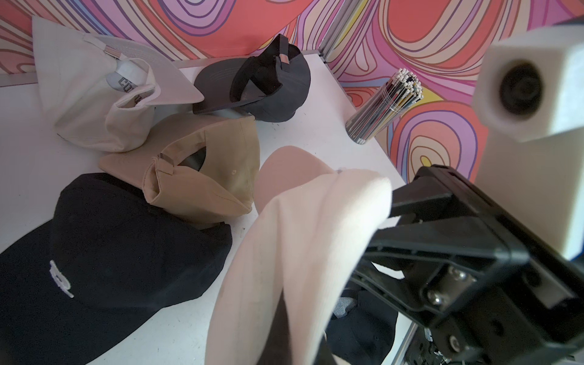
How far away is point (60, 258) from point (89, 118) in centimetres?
20.9

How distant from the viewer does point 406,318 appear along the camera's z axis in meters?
0.081

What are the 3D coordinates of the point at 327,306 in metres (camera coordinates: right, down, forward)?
(0.010, 0.037, 0.063)

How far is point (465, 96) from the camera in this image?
0.511 metres

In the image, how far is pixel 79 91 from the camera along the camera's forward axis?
30.9 centimetres

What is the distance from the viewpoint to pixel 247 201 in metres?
0.354

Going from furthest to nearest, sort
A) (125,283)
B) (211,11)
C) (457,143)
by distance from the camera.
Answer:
(457,143), (211,11), (125,283)

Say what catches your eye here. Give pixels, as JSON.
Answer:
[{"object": "cap", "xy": [300, 239]}]

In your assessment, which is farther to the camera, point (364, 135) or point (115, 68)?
point (364, 135)

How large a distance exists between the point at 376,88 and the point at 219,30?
488mm

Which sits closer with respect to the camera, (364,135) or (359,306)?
(359,306)

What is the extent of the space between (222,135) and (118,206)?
0.549 ft

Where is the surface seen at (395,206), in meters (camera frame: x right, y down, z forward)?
(0.059, 0.014, 0.117)

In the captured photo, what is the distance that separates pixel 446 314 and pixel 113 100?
48.8 cm

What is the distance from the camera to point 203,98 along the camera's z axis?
1.278 ft

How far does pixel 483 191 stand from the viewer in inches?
4.88

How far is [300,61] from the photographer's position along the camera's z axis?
417mm

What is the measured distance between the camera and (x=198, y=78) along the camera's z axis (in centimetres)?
43.0
